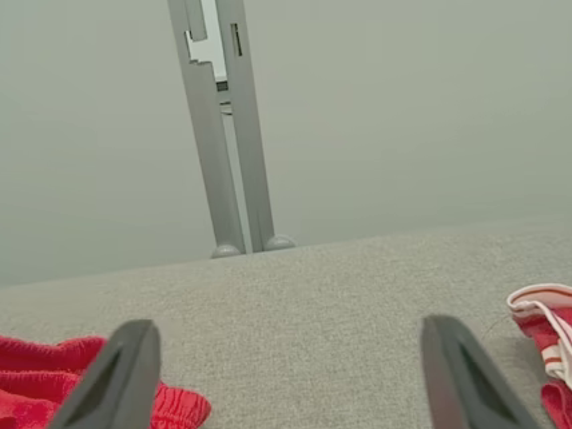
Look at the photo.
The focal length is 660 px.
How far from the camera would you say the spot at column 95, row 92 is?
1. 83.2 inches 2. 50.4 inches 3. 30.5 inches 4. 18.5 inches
3. 30.5 inches
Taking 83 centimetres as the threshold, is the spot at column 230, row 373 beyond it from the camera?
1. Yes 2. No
2. No
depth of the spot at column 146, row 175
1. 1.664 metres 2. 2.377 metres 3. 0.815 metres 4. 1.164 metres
3. 0.815 metres
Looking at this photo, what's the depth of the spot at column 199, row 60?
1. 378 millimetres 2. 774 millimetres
2. 774 millimetres
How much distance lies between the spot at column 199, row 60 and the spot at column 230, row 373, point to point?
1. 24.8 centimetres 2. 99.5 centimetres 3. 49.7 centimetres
3. 49.7 centimetres
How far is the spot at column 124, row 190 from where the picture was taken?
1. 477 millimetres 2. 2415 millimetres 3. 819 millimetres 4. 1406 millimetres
3. 819 millimetres
